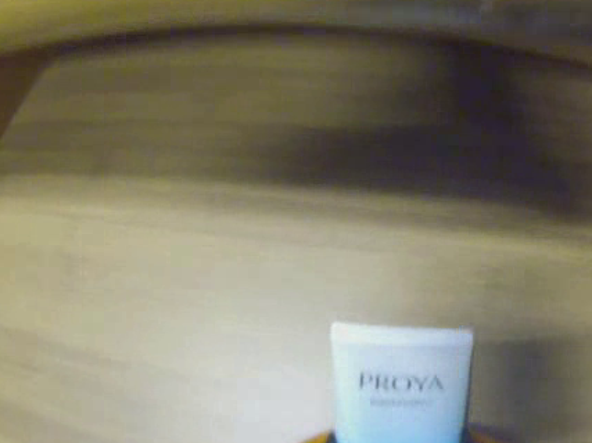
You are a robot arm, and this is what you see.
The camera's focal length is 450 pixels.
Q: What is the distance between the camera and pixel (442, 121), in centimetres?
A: 19.0cm.
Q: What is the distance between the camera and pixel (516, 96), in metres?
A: 0.192m.
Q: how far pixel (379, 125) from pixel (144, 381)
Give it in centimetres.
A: 15.5cm.
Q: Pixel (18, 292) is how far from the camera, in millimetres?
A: 188mm.
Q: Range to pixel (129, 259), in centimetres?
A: 18.4cm.
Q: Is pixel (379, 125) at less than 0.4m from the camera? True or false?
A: True.
